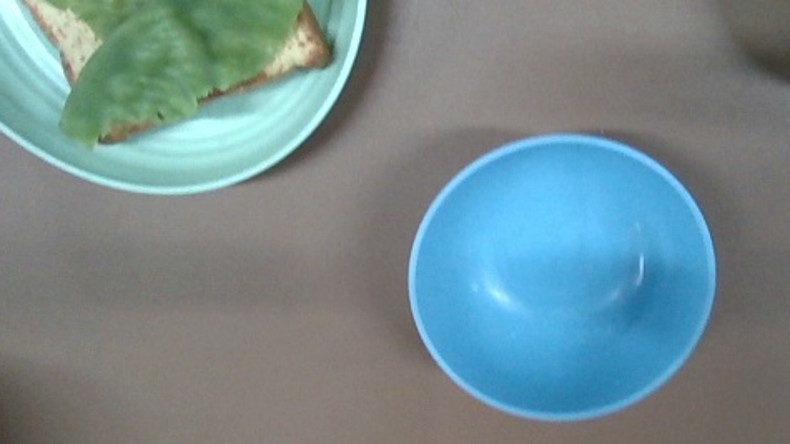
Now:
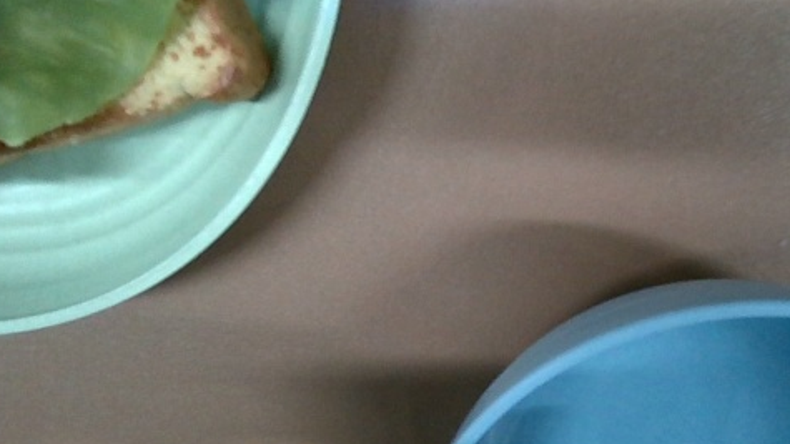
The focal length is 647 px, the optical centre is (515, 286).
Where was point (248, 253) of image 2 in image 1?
[318, 153]
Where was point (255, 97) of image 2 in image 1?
[323, 66]
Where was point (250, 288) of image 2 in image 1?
[319, 173]
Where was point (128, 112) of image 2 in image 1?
[268, 75]
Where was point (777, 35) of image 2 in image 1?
[582, 22]
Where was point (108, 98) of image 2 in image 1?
[260, 68]
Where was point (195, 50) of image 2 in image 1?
[299, 44]
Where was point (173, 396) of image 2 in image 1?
[277, 240]
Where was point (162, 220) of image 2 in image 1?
[278, 132]
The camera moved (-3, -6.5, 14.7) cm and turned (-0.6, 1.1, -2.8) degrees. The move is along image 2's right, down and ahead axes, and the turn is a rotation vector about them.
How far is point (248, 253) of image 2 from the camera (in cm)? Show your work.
In image 1: (318, 153)
Lens distortion: small
Corrected for the turn = (318, 153) rotated by (0.6, -1.1, 2.8) degrees = (311, 135)
Disparity in y = 135 - 253 = -118 px
Pixels from centre = 135 - 286 = -151 px
Depth = (focal length × move down - pixels from centre × move ahead) / disparity = (647 × (-6.5) - (-151) × 14.7) / (-118) = (-4205.5 - (-2219.7)) / (-118) = -1985.8 / (-118) = 16.8 cm
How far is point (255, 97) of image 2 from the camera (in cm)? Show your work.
In image 1: (323, 66)
Lens distortion: small
Corrected for the turn = (323, 66) rotated by (0.6, -1.1, 2.8) degrees = (320, 48)
Disparity in x = 320 - 255 = 65 px
Pixels from centre = 320 - 515 = -195 px
Depth = (focal length × move right - pixels from centre × move ahead) / disparity = (647 × (-3) - (-195) × 14.7) / 65 = (-1941 - (-2866.5)) / 65 = 925.5 / 65 = 14.2 cm
